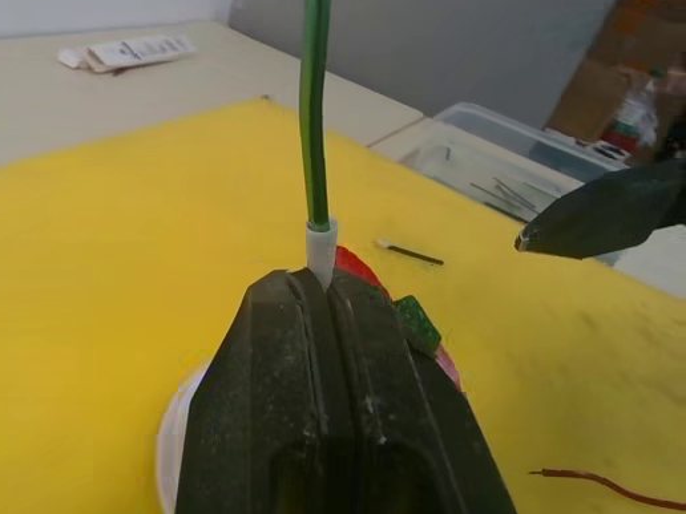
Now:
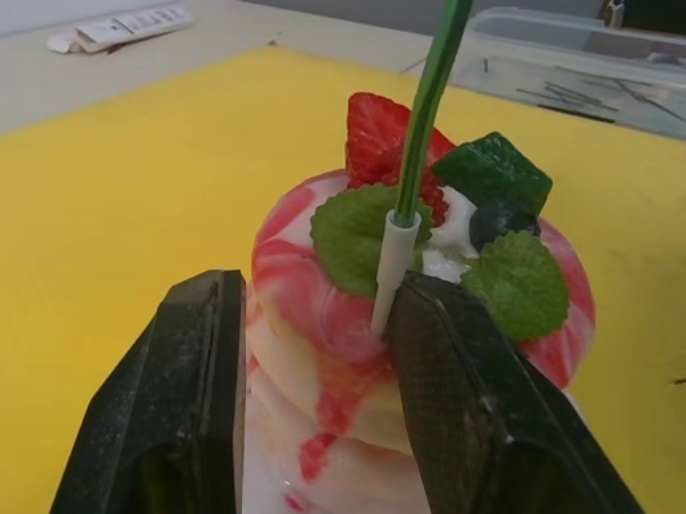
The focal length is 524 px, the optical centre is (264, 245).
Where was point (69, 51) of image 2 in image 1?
[78, 67]
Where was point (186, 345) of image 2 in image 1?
on the gripper
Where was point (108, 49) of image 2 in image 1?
[114, 71]
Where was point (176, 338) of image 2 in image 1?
on the gripper
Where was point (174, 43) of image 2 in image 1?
[176, 74]
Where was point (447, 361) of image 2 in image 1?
on the gripper
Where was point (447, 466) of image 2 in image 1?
on the gripper
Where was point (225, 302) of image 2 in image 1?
on the gripper
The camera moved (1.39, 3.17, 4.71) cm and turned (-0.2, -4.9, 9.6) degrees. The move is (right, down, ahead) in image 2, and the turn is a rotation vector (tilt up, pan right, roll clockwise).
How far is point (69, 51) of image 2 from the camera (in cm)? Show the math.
In image 1: (78, 67)
Lens distortion: small
Without the rotation = (78, 67) rotated by (0.2, 4.9, -9.6) degrees = (101, 99)
Disparity in y = 99 - 51 = 48 px
Pixels from centre = 99 - 245 = -146 px
Depth = (focal length * move down - pixels from centre * move ahead) / disparity = (524 * 3.17 - (-146) * 4.71) / 48 = (1661.08 - (-687.66)) / 48 = 2348.74 / 48 = 48.9 cm
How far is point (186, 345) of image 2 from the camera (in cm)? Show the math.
In image 1: it moves with the camera, so can't triangulate
Depth by eye: about 6.8 cm
